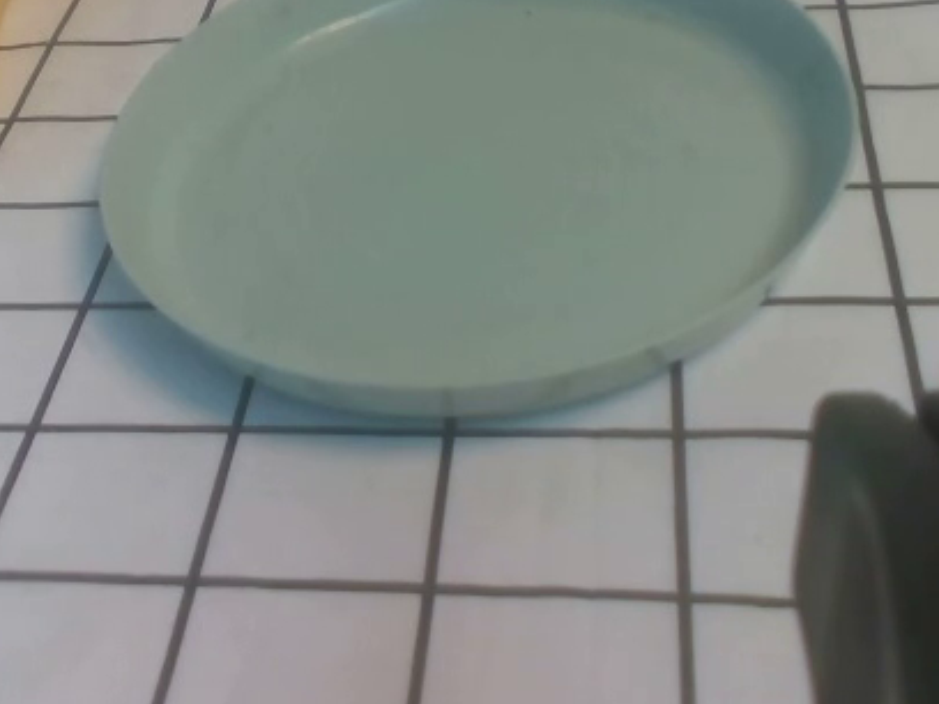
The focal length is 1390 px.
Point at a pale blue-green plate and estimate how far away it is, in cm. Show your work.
Pixel: (484, 171)
Edge pixels: (102, 206), (856, 137)
Size in the image = sqrt((856 - 102)**2 + (206 - 137)**2) = 757 px
True size ~ 18.7 cm
Distance from the camera = focal length * true size / size in the image = 1390 * 18.7 / 757 = 34.3 cm
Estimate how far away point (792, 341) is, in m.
0.311
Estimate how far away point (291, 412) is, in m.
0.315
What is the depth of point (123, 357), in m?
0.337
